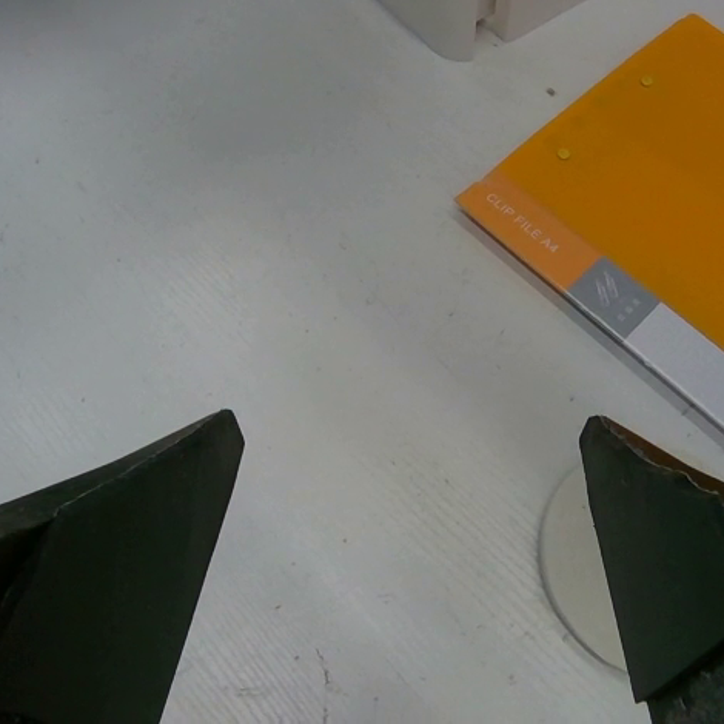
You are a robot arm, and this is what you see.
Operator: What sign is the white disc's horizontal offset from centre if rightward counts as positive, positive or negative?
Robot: Positive.
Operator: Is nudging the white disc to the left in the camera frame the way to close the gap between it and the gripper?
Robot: Yes.
